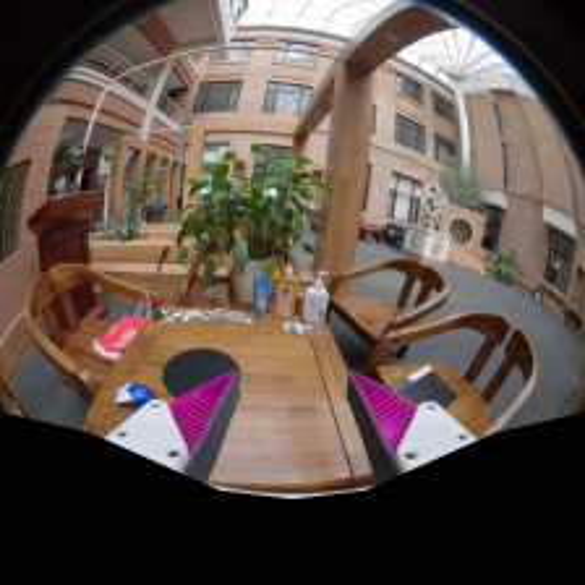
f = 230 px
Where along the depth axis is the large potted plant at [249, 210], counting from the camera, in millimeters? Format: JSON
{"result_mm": 1176}
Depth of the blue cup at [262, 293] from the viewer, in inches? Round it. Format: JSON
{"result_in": 32}
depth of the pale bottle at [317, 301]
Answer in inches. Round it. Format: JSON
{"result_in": 33}
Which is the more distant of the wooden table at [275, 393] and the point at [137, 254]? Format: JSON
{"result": "point at [137, 254]"}
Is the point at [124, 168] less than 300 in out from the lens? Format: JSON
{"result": true}
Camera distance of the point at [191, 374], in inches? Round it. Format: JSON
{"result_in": 21}
